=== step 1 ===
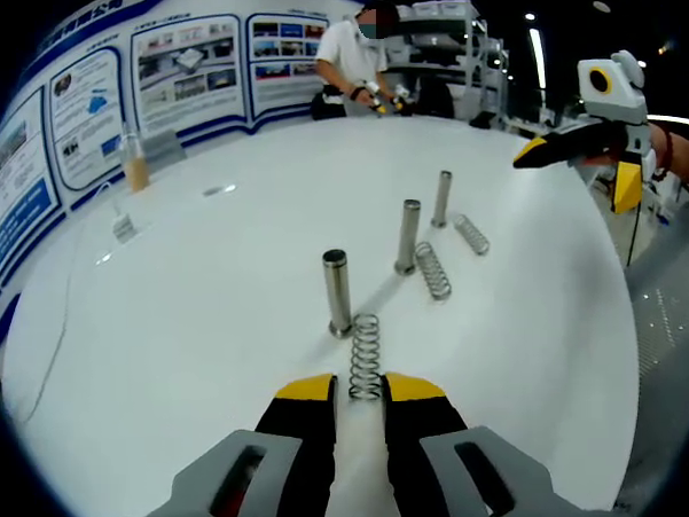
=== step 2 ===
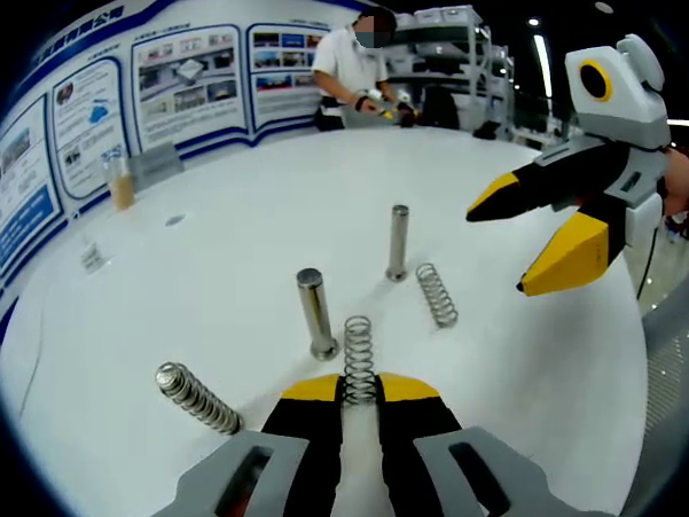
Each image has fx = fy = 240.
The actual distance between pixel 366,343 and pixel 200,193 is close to 481 mm.
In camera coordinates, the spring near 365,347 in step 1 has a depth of 137 mm.
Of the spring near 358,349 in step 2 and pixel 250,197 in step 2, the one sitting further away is pixel 250,197 in step 2.
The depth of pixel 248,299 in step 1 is 172 mm.
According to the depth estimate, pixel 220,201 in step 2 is 375 mm from the camera.
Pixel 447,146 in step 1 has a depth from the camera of 570 mm.
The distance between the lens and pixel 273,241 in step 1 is 231 mm.
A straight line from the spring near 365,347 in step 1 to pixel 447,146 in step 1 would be 623 mm long.
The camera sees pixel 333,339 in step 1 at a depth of 143 mm.
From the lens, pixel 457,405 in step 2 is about 101 mm away.
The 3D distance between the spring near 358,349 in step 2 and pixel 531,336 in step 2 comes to 121 mm.
